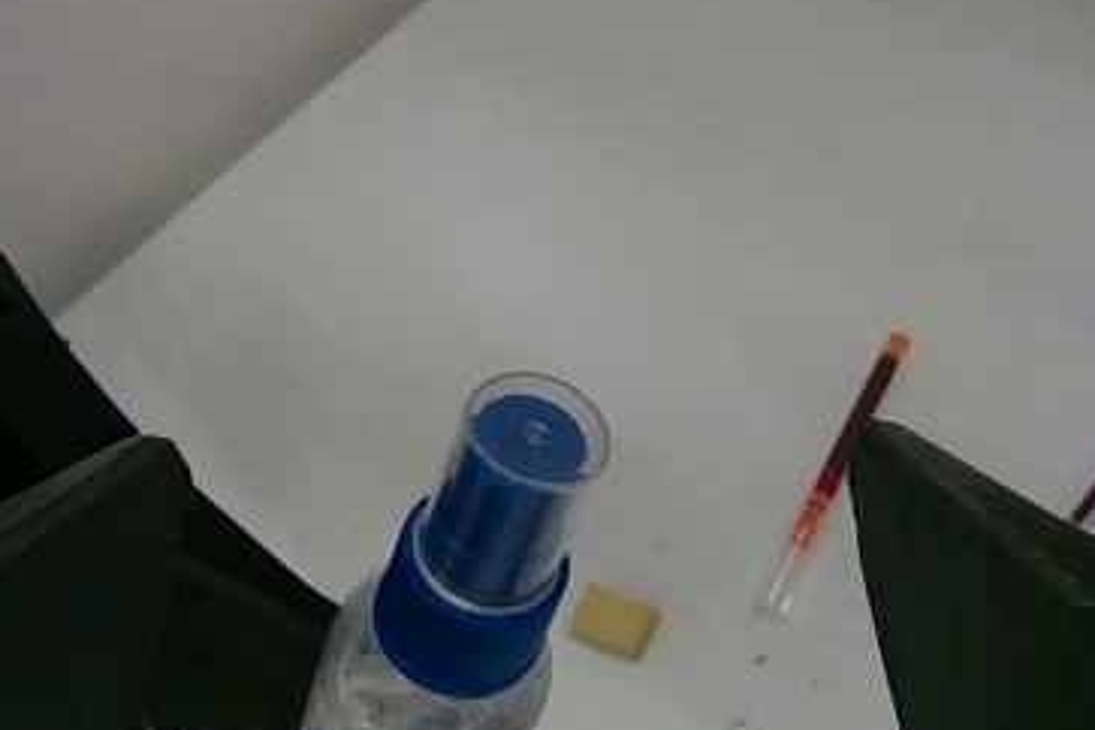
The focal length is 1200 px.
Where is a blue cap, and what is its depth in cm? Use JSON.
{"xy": [529, 450], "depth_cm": 13.5}
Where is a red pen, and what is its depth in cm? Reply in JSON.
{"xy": [809, 526], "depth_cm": 50.2}
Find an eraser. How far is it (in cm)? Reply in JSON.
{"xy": [616, 622], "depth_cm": 50.4}
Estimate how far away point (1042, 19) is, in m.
0.63
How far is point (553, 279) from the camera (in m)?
0.65
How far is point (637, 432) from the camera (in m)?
0.57
